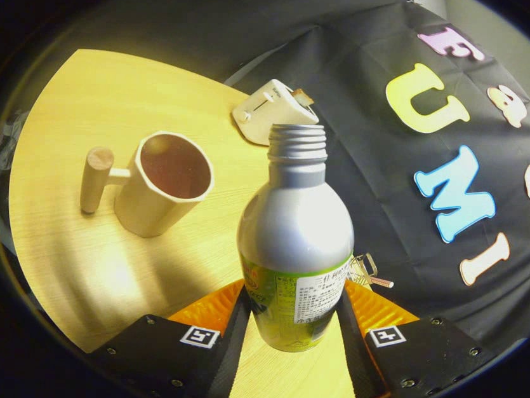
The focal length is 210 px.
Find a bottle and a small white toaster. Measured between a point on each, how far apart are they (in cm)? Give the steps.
Bottle: pixel (295, 242), depth ≈ 8.3 cm
Small white toaster: pixel (273, 111), depth ≈ 44.0 cm
Gap in the image plane ≈ 25.6 cm
Depth gap = 44.0 - 8.3 = 35.7 cm
Total distance = √(gap in the image plane² + depth gap²) = √(25.6² + 35.7²) = 43.9 cm
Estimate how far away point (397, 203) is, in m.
0.69
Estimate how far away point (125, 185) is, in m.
0.16
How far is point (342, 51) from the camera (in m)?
0.70
